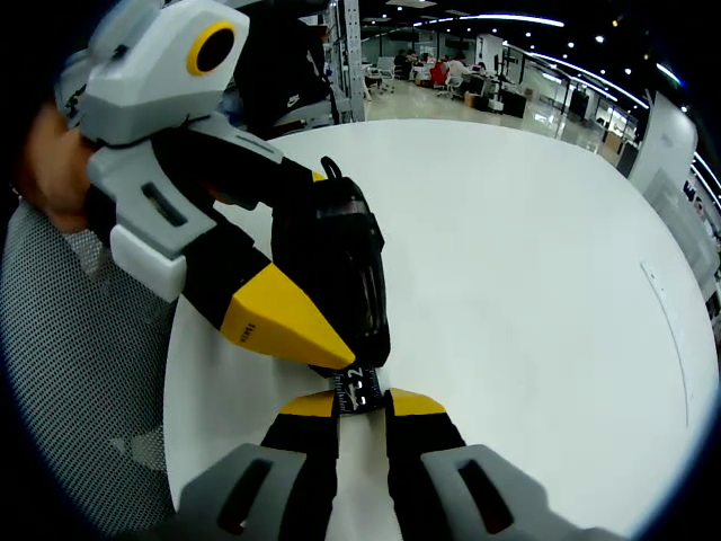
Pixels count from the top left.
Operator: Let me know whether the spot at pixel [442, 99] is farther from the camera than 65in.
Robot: yes
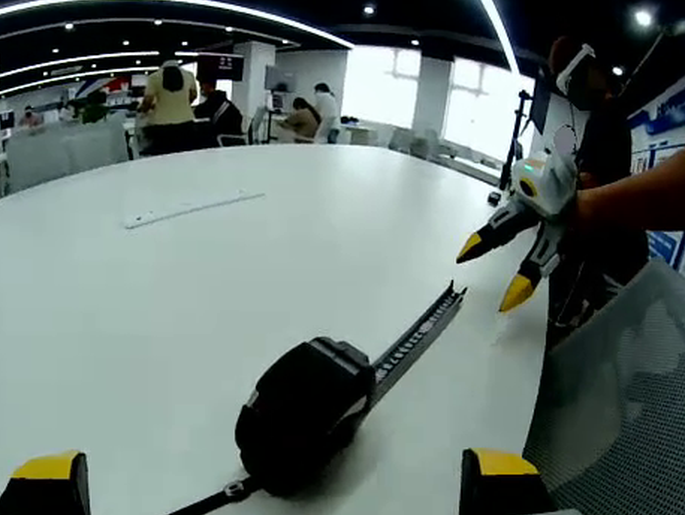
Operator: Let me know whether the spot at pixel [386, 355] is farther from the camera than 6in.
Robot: yes
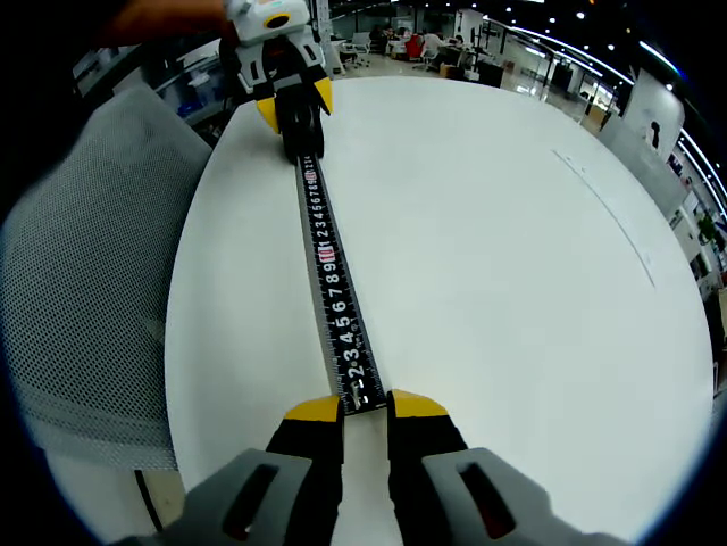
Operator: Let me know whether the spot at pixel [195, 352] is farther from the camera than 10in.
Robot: no
